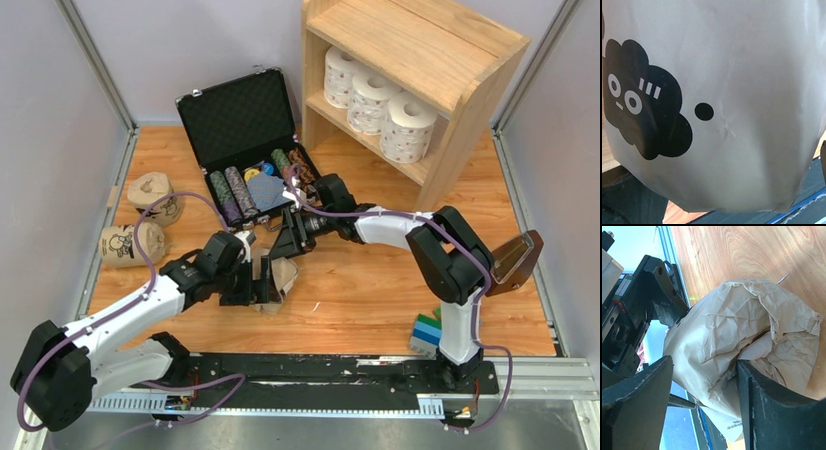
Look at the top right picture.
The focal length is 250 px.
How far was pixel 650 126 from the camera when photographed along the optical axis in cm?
8.5

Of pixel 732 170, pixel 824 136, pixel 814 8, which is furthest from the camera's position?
pixel 824 136

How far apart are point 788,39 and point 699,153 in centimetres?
4.5

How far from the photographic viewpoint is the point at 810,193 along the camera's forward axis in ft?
0.96

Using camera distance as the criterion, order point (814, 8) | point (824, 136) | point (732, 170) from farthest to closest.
point (824, 136) → point (732, 170) → point (814, 8)

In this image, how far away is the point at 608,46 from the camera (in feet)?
0.27

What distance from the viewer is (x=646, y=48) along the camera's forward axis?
75 millimetres

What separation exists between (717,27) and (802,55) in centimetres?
2.5

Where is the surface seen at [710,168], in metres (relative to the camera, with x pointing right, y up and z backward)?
(-0.001, -0.019, -0.084)

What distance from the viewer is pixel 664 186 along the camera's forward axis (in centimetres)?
9.5

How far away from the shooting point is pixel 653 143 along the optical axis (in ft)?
0.29

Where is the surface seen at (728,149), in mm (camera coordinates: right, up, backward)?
(5, -12, -80)

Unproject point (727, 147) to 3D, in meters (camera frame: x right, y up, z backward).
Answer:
(0.004, -0.011, -0.080)

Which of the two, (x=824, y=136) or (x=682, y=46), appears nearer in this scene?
(x=682, y=46)

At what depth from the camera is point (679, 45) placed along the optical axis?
2.81 inches

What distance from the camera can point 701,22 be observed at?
0.07 m

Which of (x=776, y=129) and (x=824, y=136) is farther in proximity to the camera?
(x=824, y=136)

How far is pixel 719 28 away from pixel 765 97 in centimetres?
2.3

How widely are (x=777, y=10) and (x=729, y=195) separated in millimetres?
63

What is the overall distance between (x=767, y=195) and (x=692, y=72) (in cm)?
5.3

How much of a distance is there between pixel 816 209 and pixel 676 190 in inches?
11.03

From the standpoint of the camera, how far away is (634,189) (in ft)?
0.31
